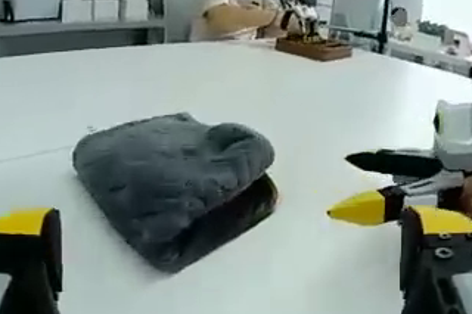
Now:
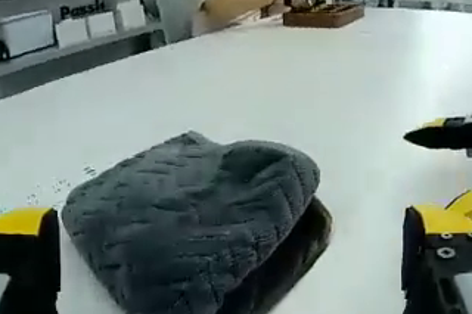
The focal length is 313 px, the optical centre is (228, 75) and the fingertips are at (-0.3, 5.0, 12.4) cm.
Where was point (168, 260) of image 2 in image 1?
[162, 184]
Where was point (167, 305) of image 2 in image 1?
[154, 214]
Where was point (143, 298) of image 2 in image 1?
[138, 207]
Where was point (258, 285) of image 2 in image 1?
[217, 223]
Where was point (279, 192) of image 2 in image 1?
[244, 158]
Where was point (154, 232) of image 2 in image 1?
[152, 166]
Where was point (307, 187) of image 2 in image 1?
[264, 161]
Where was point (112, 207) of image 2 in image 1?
[122, 148]
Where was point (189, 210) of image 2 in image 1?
[179, 158]
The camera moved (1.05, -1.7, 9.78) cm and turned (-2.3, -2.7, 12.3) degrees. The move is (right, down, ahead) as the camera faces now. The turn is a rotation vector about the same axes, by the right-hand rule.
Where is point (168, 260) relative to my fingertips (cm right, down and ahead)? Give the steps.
In image 1: (162, 184)
Lens distortion: too large to triangulate
Depth by eye: about 15.7 cm
Right of the camera: about -3.5 cm
Down from the camera: about 10.8 cm
From the fingertips = (right, down, depth) - fingertips = (-3.5, 10.8, 15.7) - (-0.3, 5.0, 12.4) = (-3.2, 5.8, 3.3) cm
Between the fingers? no
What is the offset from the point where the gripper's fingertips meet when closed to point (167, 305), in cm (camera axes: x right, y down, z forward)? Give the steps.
In image 1: (154, 214)
Lens distortion: too large to triangulate
Depth by eye: about 13.4 cm
Right of the camera: about -3.3 cm
Down from the camera: about 12.6 cm
From the fingertips = (right, down, depth) - fingertips = (-3.3, 12.6, 13.4) - (-0.3, 5.0, 12.4) = (-3.0, 7.6, 1.0) cm
Between the fingers? no
